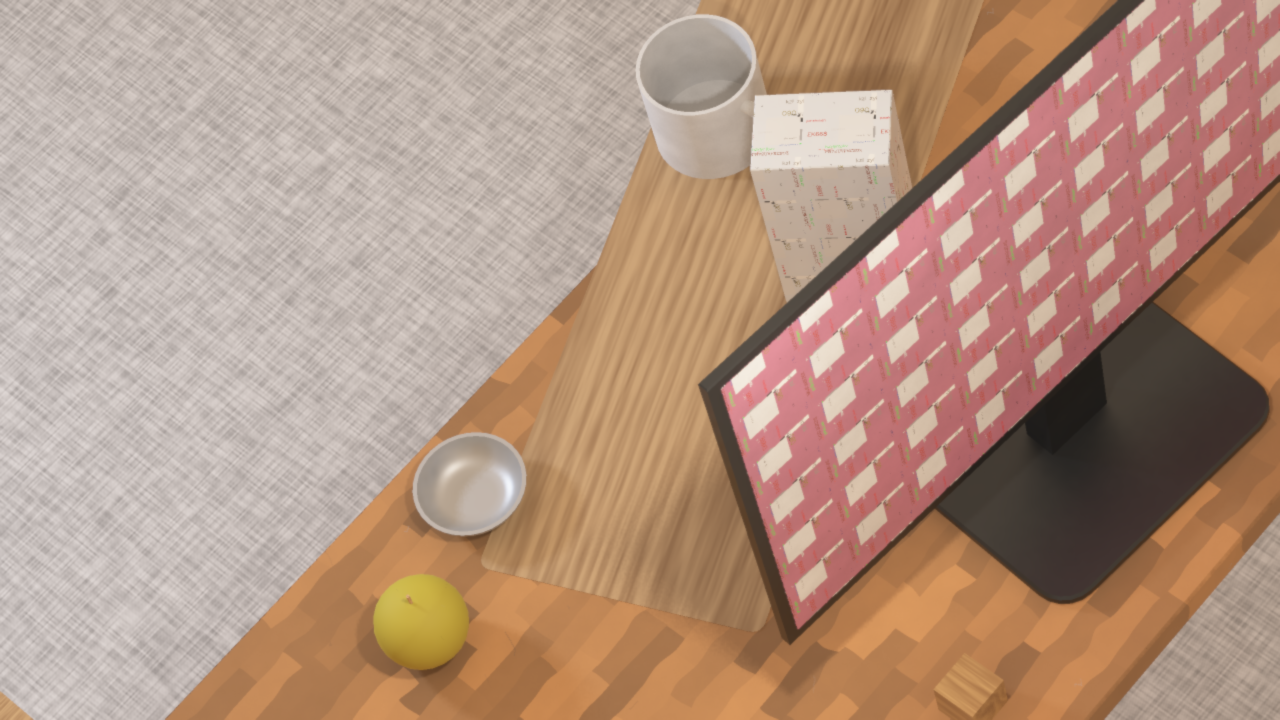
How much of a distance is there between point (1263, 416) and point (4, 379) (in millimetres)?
1417

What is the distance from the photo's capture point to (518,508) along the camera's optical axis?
8.215 ft

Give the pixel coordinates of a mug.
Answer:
(701, 94)

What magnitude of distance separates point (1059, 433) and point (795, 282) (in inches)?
9.07

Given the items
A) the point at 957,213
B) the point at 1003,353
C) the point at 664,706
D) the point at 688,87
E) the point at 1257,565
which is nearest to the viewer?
the point at 957,213

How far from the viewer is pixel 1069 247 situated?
87.83 inches

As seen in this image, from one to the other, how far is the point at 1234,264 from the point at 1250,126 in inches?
8.07

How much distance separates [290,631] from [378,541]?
0.091 metres

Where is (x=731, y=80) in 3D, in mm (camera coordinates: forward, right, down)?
(2651, 69, -212)

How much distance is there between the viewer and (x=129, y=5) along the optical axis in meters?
3.585

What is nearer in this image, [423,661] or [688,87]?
[423,661]

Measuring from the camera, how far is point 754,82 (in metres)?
2.558

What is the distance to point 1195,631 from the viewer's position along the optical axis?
9.935 ft

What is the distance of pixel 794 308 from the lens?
2024mm

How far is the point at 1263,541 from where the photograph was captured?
3.059 m

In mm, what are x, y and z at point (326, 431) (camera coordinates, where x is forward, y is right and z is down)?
(3286, -294, 67)

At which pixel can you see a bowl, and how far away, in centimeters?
(469,484), 251.6 centimeters

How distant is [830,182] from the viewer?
7.888 ft
